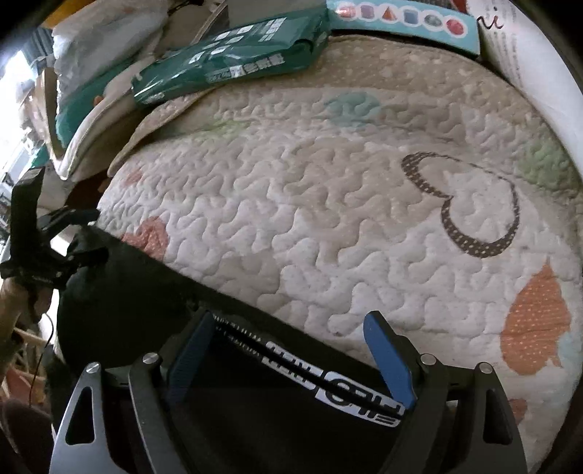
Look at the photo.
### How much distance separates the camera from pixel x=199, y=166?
Approx. 213 millimeters

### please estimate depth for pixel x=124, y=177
Approx. 255 millimeters

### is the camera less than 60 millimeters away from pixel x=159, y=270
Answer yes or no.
No

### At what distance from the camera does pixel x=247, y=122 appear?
Approx. 239 millimeters

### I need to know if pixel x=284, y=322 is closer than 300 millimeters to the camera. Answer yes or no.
Yes

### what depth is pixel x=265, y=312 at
Approx. 137 millimeters

